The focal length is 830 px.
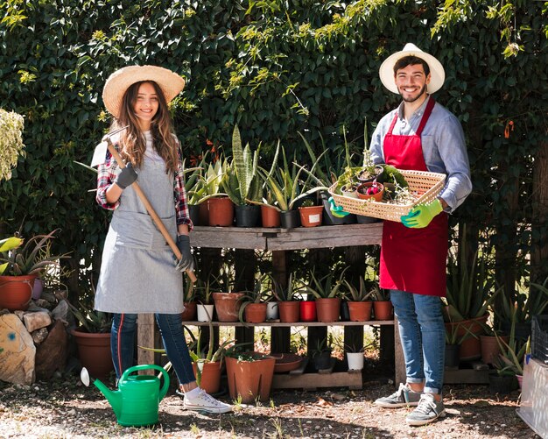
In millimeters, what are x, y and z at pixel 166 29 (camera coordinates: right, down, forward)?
(-702, -1243, 5441)

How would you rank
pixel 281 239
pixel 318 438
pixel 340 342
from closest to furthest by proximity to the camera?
pixel 318 438, pixel 281 239, pixel 340 342

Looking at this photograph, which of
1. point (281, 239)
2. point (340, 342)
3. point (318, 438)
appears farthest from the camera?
point (340, 342)

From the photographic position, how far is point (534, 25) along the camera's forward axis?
4879mm

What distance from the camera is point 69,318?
5.75m

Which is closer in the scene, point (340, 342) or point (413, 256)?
point (413, 256)

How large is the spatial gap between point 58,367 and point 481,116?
10.4ft

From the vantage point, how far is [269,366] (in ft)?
16.1

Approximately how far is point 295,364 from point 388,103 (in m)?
1.72

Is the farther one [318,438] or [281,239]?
[281,239]

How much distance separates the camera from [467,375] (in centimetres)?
511

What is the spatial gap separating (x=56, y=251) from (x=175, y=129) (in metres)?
1.28

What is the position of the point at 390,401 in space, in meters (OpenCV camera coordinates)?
(0.66, 1.03, 4.70)

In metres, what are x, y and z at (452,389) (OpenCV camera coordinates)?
(1.08, 1.03, 5.06)

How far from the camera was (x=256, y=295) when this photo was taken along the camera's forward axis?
5.17 metres

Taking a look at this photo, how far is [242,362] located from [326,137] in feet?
5.12

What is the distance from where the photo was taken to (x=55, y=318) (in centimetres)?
555

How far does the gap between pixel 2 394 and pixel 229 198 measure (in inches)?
71.5

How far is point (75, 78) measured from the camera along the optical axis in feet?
18.3

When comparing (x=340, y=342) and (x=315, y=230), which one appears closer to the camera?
(x=315, y=230)

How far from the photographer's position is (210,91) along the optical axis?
5.47m

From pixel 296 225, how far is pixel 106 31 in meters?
1.96

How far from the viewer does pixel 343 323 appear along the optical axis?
16.6 feet
